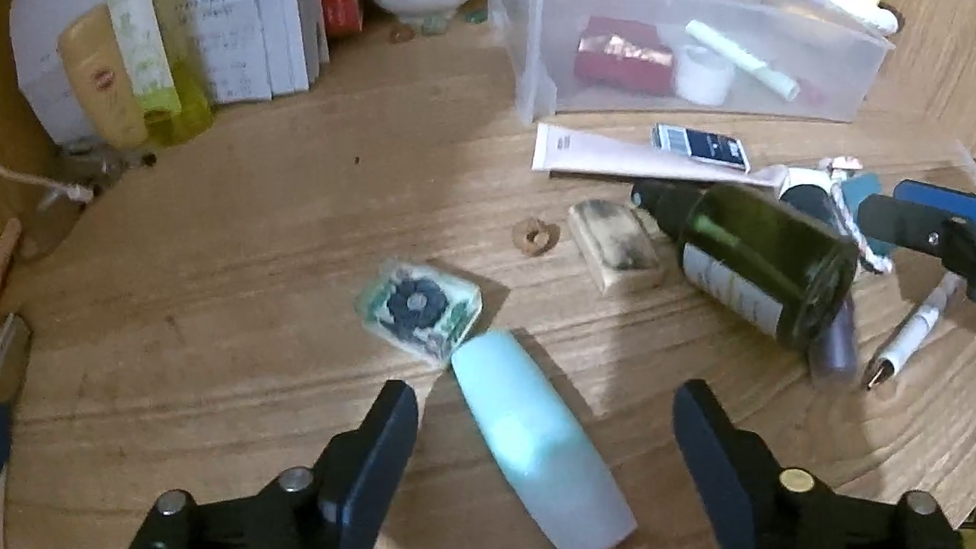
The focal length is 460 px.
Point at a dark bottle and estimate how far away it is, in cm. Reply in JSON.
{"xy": [772, 263], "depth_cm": 12.4}
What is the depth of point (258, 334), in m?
0.14
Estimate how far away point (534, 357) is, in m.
0.15
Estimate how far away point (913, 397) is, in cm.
14.0
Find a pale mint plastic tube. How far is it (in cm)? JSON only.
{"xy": [539, 443], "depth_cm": 11.4}
